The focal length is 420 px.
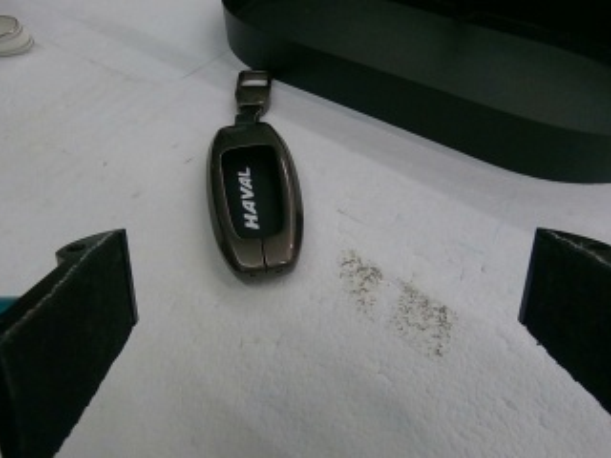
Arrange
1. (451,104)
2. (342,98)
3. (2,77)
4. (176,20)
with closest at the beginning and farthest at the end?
(451,104) → (342,98) → (2,77) → (176,20)

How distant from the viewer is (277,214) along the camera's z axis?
176 mm

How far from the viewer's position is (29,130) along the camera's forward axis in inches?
8.98

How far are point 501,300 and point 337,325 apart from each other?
6.5 cm

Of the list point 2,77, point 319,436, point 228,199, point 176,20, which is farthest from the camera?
point 176,20

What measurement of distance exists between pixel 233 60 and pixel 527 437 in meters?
0.257

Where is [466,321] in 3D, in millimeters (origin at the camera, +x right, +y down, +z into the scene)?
(61, 35, 160)

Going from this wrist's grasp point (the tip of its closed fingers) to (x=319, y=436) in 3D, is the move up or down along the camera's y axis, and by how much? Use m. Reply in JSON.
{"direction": "down", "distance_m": 0.060}

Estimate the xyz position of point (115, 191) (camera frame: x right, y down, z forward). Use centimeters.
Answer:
(-9.4, -1.8, 19.9)

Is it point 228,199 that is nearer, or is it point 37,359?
point 37,359

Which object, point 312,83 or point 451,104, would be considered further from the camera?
point 312,83

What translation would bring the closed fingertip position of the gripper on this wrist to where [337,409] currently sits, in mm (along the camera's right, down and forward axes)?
(8, 54, 26)

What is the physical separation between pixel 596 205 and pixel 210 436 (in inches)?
7.60

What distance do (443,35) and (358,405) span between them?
10.22 inches

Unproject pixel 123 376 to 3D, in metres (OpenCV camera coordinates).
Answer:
(-0.065, 0.053, 0.144)

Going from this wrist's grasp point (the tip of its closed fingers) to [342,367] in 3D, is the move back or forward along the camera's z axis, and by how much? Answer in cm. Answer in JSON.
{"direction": "forward", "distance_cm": 3.5}

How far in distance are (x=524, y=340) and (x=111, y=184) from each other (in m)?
0.193

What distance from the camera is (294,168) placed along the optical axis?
19.0 cm

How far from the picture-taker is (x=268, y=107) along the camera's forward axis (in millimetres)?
240

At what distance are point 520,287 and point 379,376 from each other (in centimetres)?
7.0

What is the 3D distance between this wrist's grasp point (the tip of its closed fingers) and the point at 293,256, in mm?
51

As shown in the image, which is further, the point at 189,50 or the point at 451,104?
the point at 189,50

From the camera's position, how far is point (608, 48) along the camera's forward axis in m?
0.276

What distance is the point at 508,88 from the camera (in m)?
0.254

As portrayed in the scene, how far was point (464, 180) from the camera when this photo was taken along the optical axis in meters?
0.206

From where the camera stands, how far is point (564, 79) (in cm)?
26.0

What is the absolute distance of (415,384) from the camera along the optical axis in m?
0.145
